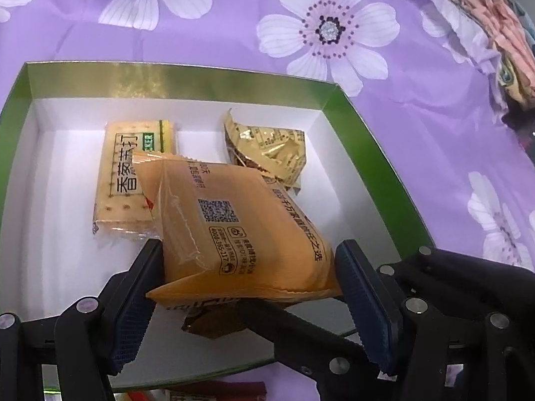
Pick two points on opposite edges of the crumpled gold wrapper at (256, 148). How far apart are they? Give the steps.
Actual span ≈ 6.4 cm
Edges: (225, 140), (306, 163)
Span in the image = √((306 - 225)² + (163 - 140)²) = 84 px
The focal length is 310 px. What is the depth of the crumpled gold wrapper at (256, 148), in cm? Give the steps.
Distance = focal length · actual span / span in the image = 310 · 6.4 / 84 = 23.6 cm
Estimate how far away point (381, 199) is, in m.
0.228
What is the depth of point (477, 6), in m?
0.527
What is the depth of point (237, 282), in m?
0.098
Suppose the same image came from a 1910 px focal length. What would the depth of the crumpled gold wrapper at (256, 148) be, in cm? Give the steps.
Distance = focal length · actual span / span in the image = 1910 · 6.4 / 84 = 145.5 cm
